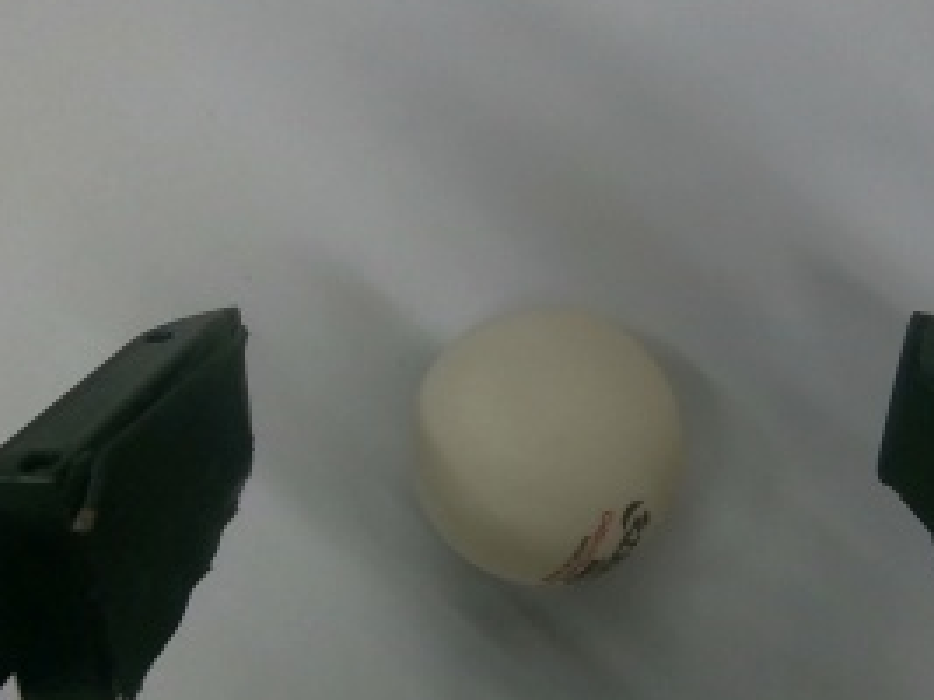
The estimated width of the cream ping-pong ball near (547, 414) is 3.6 cm.
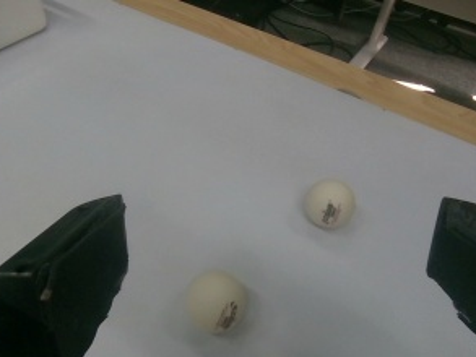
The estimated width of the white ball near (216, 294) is 3.7 cm.
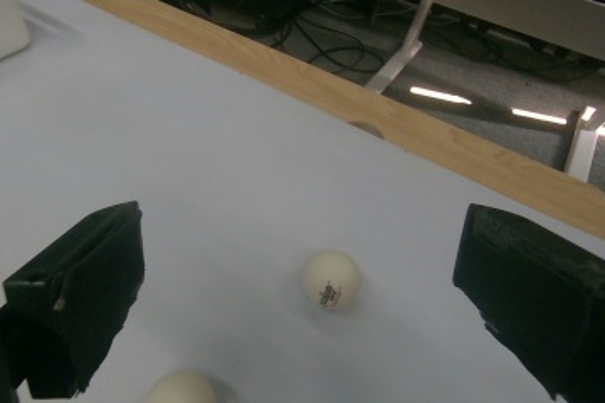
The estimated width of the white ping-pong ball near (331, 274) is 3.7 cm.
